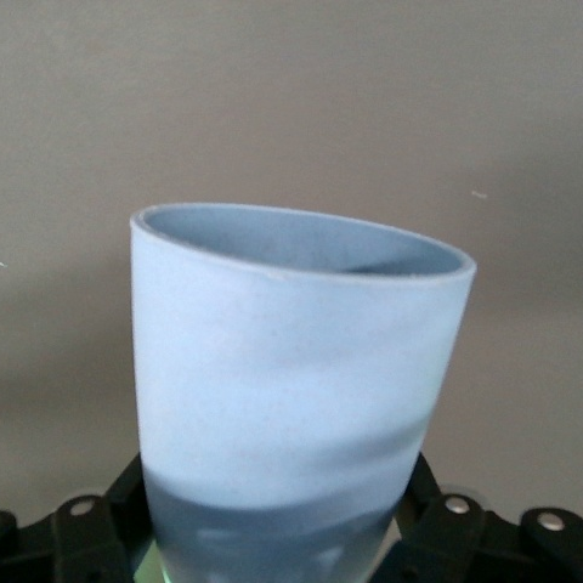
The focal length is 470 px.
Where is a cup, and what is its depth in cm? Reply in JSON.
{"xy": [295, 330], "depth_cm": 8.0}
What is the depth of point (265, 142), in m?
0.346
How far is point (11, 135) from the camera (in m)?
0.365
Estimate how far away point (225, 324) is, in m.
0.082
